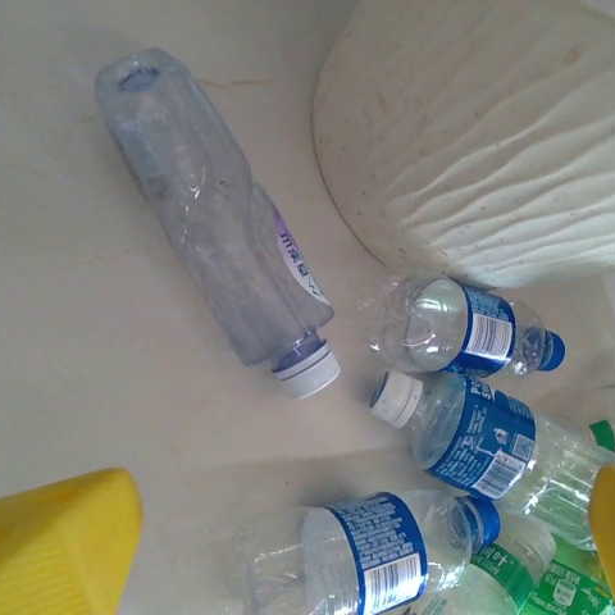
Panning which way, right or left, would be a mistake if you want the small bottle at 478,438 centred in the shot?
left
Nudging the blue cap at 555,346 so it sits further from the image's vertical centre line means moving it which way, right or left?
right
